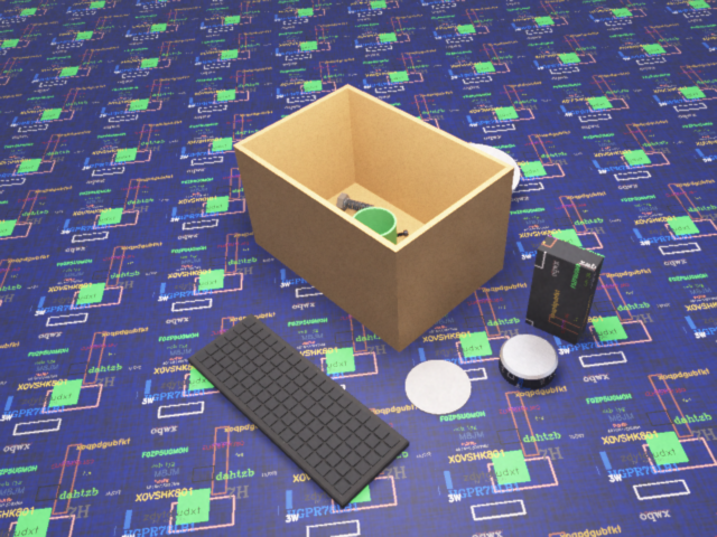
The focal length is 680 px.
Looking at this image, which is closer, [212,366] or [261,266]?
[212,366]

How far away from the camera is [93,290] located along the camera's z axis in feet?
4.00

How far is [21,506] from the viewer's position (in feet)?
3.05

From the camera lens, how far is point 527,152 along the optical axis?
1.43m

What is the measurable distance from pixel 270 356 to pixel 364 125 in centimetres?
47.4

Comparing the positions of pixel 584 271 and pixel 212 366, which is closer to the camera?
pixel 584 271

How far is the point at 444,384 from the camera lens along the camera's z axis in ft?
3.35

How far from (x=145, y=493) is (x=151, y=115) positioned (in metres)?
1.00

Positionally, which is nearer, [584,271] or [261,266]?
[584,271]

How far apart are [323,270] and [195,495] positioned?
40.1 cm

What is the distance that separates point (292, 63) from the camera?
177.7 cm

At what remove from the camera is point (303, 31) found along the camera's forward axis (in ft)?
6.25

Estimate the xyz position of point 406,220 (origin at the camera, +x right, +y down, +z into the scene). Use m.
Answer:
(0.091, -0.091, 1.296)

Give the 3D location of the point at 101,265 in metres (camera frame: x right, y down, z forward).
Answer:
(-0.480, -0.005, 1.265)

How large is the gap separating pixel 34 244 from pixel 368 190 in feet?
2.17

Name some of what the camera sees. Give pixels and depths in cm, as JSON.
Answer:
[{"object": "keyboard", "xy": [299, 408], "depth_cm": 99.2}, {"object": "box", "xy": [562, 289], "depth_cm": 100.3}, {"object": "bolt", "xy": [351, 204], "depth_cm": 131.0}, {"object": "can", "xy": [528, 361], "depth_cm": 100.3}]

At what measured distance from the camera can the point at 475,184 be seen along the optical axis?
111.5 cm

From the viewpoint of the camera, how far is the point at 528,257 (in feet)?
3.96
